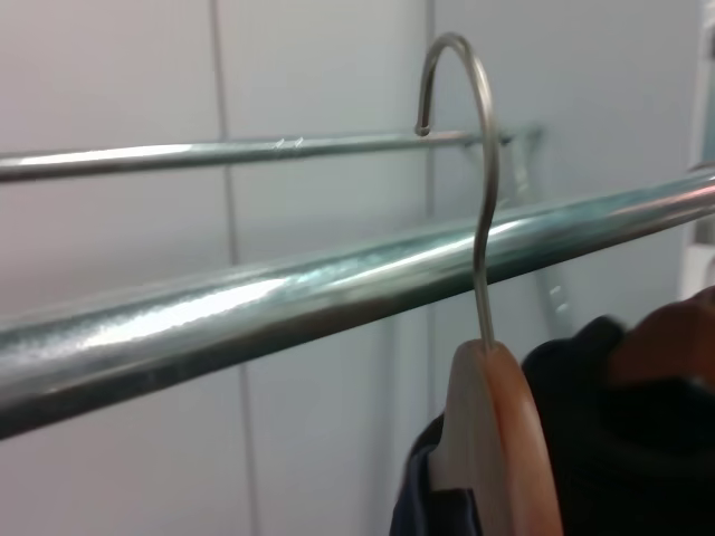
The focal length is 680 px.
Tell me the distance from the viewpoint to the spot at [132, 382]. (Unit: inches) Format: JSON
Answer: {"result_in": 6.3}
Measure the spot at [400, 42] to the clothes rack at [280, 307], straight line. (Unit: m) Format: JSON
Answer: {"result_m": 0.917}
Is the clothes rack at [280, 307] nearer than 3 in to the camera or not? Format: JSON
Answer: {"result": false}
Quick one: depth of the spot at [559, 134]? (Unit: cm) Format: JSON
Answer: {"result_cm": 97.2}
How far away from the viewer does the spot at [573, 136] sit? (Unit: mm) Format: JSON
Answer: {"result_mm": 958}
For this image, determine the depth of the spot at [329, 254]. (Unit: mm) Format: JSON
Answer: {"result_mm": 209}
